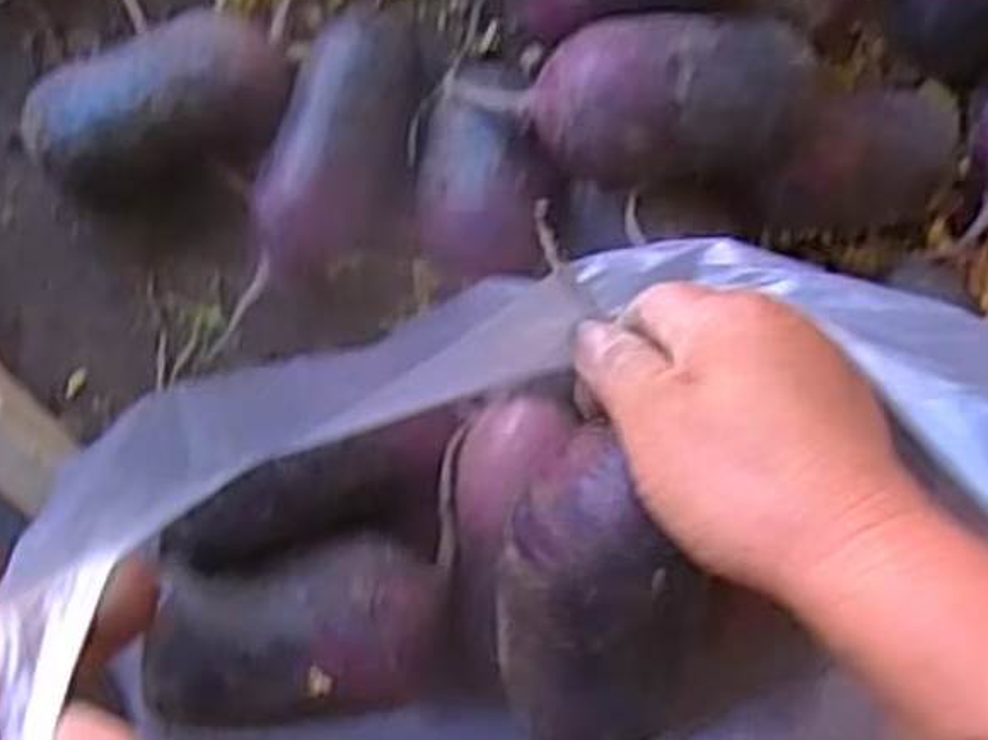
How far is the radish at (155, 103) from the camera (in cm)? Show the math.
Edges: (33, 161), (287, 54)
Physical size ≈ 12.5 cm
Size in pixels = √((287 − 33)² + (161 − 54)²) = 276 px
Focal length ≈ 1280 px
Depth = focal length × physical size ÷ size in pixels = 1280 × 12.5 ÷ 276 = 58.0 cm
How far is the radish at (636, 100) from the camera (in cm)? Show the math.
Edges: (449, 95), (820, 65)
Physical size ≈ 15.8 cm
Size in pixels = √((820 − 449)² + (95 − 65)²) = 372 px
Depth = focal length × physical size ÷ size in pixels = 1280 × 15.8 ÷ 372 = 54.4 cm
